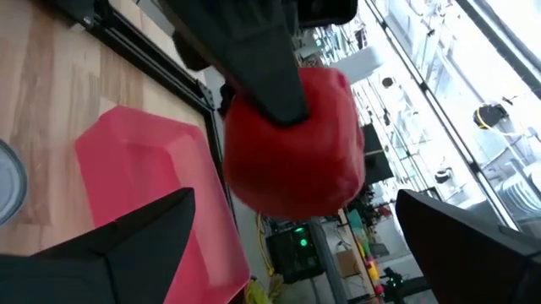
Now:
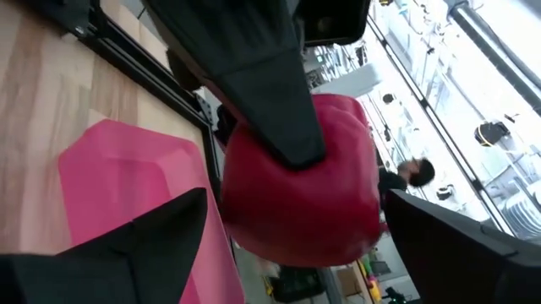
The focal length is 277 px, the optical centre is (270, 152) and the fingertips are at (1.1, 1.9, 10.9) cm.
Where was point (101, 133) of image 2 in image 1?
[113, 118]
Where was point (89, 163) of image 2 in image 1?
[105, 147]
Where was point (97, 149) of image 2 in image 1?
[111, 133]
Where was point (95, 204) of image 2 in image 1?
[114, 185]
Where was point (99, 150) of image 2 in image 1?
[113, 135]
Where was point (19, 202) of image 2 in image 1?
[46, 181]
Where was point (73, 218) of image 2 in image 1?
[93, 198]
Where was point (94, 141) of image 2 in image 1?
[108, 126]
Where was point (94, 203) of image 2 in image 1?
[112, 184]
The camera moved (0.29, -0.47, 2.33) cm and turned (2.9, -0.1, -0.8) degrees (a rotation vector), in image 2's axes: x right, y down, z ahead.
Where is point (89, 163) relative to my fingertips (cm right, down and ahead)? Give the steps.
Match in image 1: (105, 147)
Lens distortion: small
Without the rotation = (105, 147) rotated by (-2.9, 0.1, 0.8) degrees = (106, 159)
Parallax in x = 106 - 89 = 17 px
Pixels from centre = 106 - 270 = -164 px
Depth = (focal length * move right - pixels from centre * move ahead) / parallax = (277 * 0.29 - (-164) * 2.33) / 17 = (80.33 - (-382.12)) / 17 = 462.45 / 17 = 27.2 cm
Right of the camera ≈ -18.0 cm
Down from the camera ≈ 1.0 cm
From the fingertips = (right, down, depth) - fingertips = (-18.0, 1.0, 27.2) - (1.1, 1.9, 10.9) = (-19.1, -0.9, 16.3) cm
Between the fingers? no
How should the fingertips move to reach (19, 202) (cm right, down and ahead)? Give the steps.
Match in image 1: (46, 181)
Lens distortion: small
Without the rotation = (46, 181) rotated by (-2.9, 0.1, 0.8) degrees = (45, 192)
Parallax in x = 45 - 19 = 26 px
Pixels from centre = 45 - 270 = -225 px
Depth = (focal length * move right - pixels from centre * move ahead) / parallax = (277 * 0.29 - (-225) * 2.33) / 26 = (80.33 - (-524.25)) / 26 = 604.58 / 26 = 23.3 cm
Right of the camera ≈ -21.5 cm
Down from the camera ≈ 4.2 cm
From the fingertips = (right, down, depth) - fingertips = (-21.5, 4.2, 23.3) - (1.1, 1.9, 10.9) = (-22.6, 2.3, 12.4) cm
Between the fingers? no
